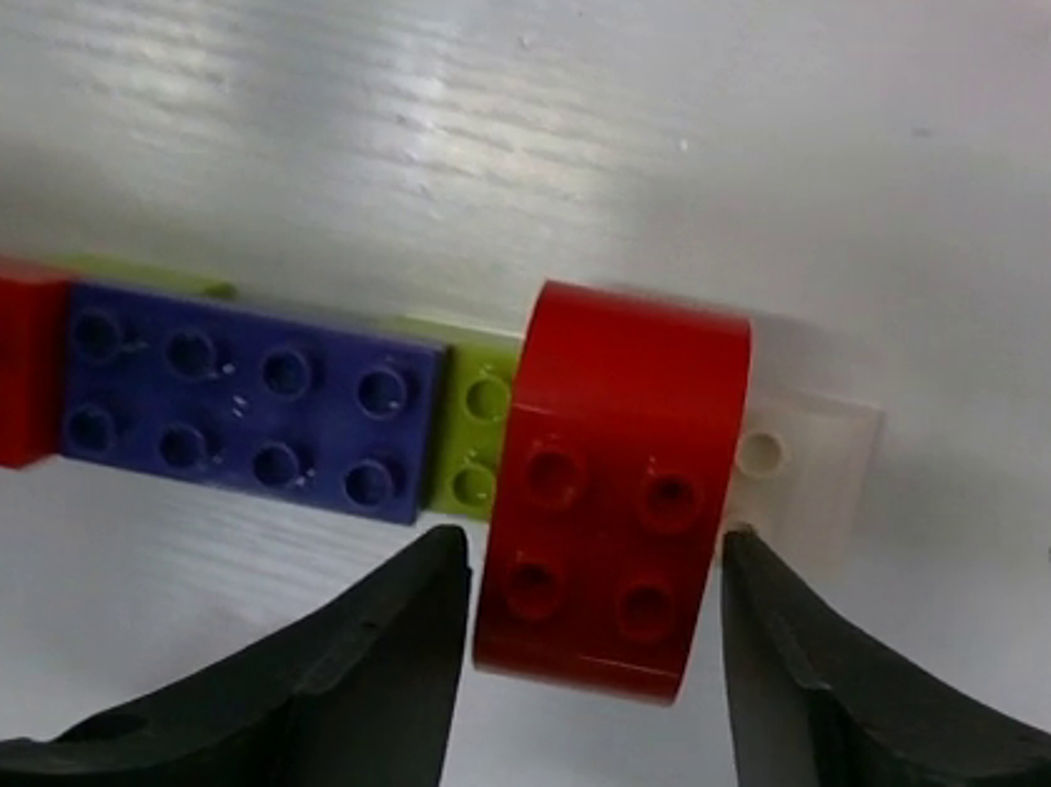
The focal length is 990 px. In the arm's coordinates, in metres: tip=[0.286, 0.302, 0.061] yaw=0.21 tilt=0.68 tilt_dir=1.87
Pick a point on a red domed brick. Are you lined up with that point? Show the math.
Red domed brick: pixel (615, 489)
Going straight down, the gripper lands at: (590, 552)
Offset right in the picture ≈ 0.005 m
Offset up in the picture ≈ 0.013 m
Picture right, in the arm's axes = (cos(yaw), sin(yaw)) = (cos(0.21), sin(0.21)) = (0.978, 0.208)
Picture up, in the arm's axes = (-sin(yaw), cos(yaw)) = (-0.208, 0.978)
Move = offset right × picture right + offset up × picture up = 0.005 × (0.978, 0.208) + 0.013 × (-0.208, 0.978) = (0.002, 0.014) m
New position = tip + move = (0.286, 0.302) + (0.002, 0.014) = (0.288, 0.316) m
Length of the move = √(0.002² + 0.014²) = 0.014 m
Lined up (within 0.02 m)? 0.014 < 0.02, so yes
